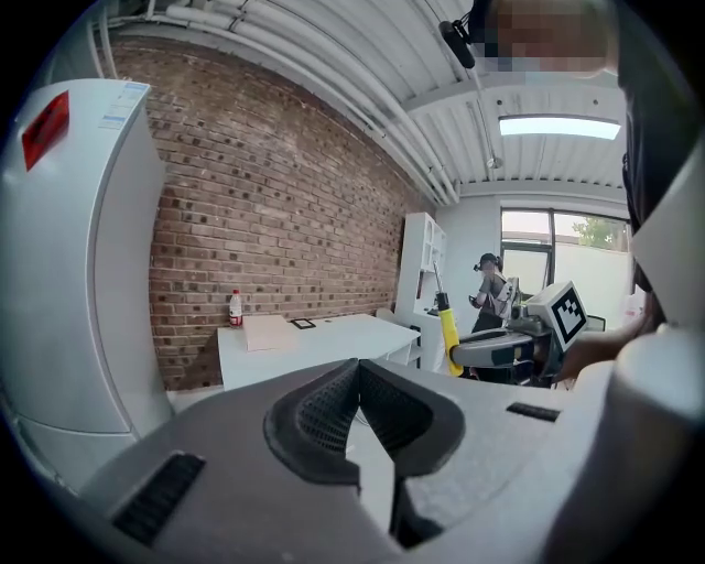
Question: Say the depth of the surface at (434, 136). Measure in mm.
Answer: 1620 mm

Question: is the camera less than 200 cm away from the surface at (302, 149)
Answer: yep

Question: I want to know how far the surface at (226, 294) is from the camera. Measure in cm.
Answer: 79.2 cm

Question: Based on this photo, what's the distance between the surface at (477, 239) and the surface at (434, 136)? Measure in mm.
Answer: 1848 mm

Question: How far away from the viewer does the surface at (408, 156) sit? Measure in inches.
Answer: 69.2 in

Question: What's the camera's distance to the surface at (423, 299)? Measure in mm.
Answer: 2310 mm

